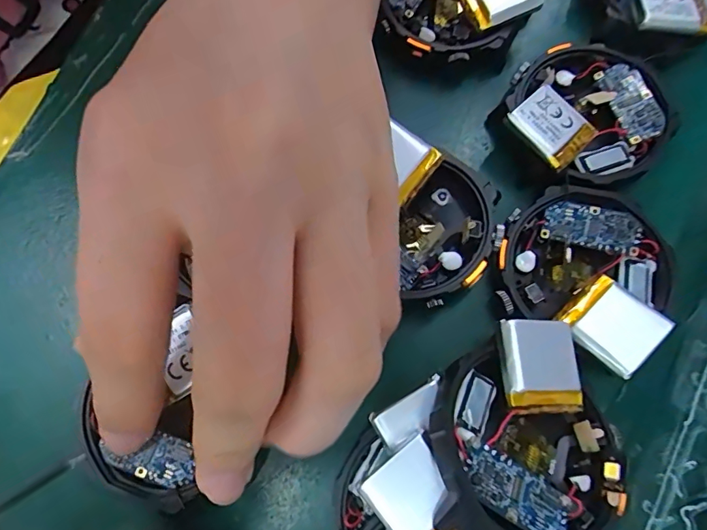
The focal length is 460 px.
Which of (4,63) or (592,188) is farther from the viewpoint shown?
(4,63)

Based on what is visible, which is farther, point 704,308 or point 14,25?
point 14,25

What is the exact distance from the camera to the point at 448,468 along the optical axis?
0.103m

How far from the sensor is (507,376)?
0.371 ft

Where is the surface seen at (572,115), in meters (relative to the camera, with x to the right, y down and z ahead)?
(0.067, -0.046, 0.140)

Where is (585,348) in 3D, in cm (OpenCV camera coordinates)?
(6.3, 2.3, 12.4)

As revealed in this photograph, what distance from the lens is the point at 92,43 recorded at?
165 millimetres

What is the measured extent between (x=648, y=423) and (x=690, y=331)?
0.092 feet

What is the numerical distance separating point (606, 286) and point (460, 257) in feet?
0.136

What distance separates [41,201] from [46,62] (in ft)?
0.177

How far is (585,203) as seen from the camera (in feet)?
0.444

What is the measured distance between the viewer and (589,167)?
141 millimetres

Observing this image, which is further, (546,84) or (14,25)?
(14,25)

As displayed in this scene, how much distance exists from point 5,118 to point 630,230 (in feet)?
0.676

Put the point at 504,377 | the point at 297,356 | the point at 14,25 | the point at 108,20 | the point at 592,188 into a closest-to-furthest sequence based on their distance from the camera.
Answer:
the point at 297,356 < the point at 504,377 < the point at 592,188 < the point at 108,20 < the point at 14,25

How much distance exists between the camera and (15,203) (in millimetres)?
151

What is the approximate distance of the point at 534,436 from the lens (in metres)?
0.119

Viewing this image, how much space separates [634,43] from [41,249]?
0.205 meters

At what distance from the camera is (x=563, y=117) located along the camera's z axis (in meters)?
0.138

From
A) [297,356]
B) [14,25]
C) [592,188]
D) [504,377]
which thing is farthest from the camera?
[14,25]

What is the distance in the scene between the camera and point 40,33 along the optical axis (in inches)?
10.71

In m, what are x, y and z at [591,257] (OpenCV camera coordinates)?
(0.072, -0.002, 0.138)

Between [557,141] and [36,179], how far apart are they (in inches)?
6.60
